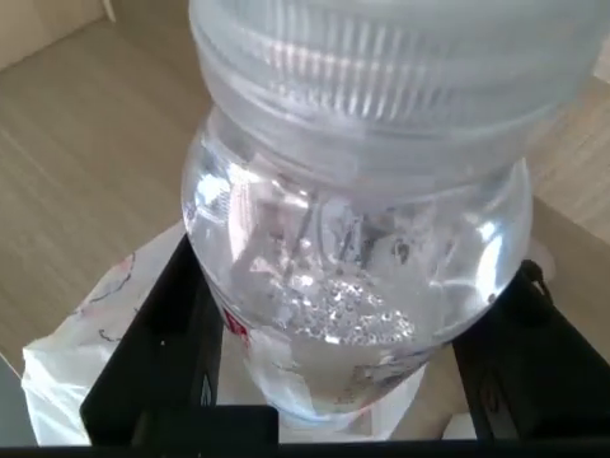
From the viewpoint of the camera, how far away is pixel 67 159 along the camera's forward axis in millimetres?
374

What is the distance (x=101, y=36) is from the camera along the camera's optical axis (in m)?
0.452

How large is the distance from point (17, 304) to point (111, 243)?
0.083m

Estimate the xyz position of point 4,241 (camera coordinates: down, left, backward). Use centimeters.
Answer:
(1.0, 25.2, -33.1)

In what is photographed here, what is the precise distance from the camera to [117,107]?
407 mm

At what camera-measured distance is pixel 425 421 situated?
30.1cm

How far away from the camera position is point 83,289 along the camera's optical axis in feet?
1.047

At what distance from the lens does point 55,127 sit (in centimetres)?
38.9

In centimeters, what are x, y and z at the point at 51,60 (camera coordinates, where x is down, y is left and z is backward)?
(-18.2, 27.4, -42.8)

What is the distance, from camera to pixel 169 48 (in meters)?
0.451

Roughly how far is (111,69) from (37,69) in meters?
0.077

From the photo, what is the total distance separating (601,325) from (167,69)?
479mm

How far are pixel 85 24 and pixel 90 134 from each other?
0.547ft

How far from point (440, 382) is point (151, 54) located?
43.3cm

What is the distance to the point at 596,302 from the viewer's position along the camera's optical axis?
356 mm

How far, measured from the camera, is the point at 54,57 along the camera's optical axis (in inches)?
16.94

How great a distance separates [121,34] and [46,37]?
0.275 feet

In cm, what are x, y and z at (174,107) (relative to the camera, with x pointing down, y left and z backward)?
(-12.5, 13.4, -41.4)
